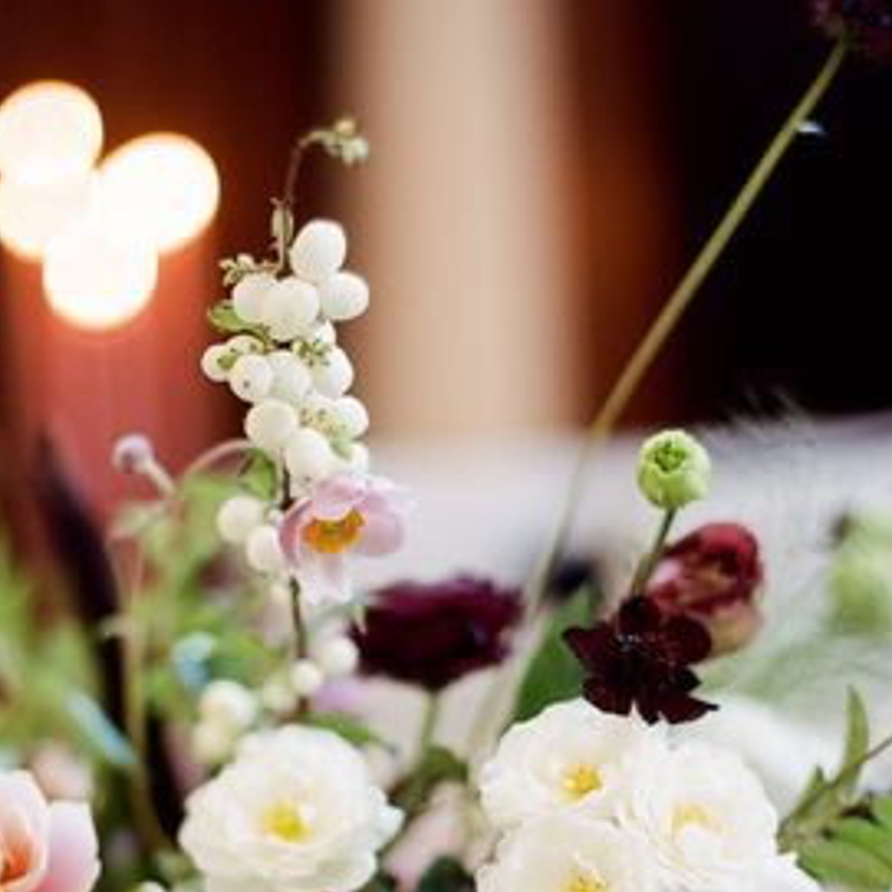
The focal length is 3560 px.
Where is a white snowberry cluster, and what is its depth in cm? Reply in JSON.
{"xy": [291, 376], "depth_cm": 115.3}
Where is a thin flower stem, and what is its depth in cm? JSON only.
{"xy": [676, 307], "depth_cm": 130.3}
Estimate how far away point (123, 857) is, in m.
1.410
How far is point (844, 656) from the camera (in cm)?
137.9
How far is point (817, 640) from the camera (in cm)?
138.1
